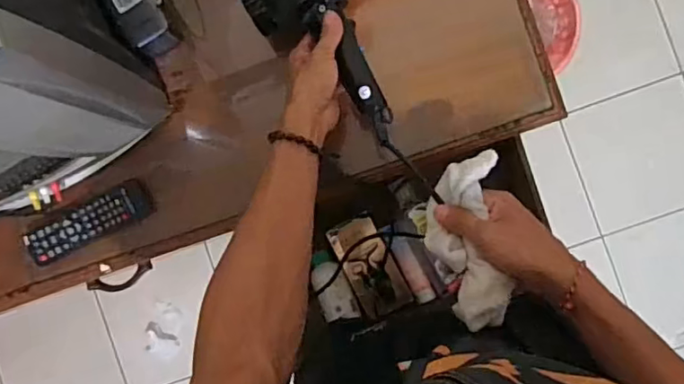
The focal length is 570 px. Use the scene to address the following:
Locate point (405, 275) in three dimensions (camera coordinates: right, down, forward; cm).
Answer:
(8.7, 11.5, 78.8)

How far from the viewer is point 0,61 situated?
360 millimetres

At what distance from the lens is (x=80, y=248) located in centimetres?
68.9

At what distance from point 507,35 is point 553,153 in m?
0.704

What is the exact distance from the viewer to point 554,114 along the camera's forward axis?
2.190ft

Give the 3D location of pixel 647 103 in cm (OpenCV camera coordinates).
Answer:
(73.3, -21.2, 137.8)

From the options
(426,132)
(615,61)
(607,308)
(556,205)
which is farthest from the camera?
(615,61)

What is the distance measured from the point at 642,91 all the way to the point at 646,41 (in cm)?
11.8

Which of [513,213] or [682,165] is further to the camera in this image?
[682,165]

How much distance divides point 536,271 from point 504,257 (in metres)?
0.028

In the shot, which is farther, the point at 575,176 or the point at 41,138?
the point at 575,176

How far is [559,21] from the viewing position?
115.8 centimetres

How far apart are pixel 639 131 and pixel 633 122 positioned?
26mm

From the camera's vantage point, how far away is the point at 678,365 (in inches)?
16.89

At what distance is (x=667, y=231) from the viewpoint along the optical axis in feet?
4.544

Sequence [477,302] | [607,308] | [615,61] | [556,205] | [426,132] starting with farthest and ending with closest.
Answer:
[615,61], [556,205], [426,132], [477,302], [607,308]

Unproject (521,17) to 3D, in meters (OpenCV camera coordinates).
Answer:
(0.207, -0.202, 0.664)

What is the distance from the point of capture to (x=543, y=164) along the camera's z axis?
1285 mm

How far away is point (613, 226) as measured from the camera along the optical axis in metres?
1.453

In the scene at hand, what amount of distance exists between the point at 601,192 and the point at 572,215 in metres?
0.209

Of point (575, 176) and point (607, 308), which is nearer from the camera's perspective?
point (607, 308)

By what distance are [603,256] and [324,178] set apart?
855 millimetres

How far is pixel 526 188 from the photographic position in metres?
0.704
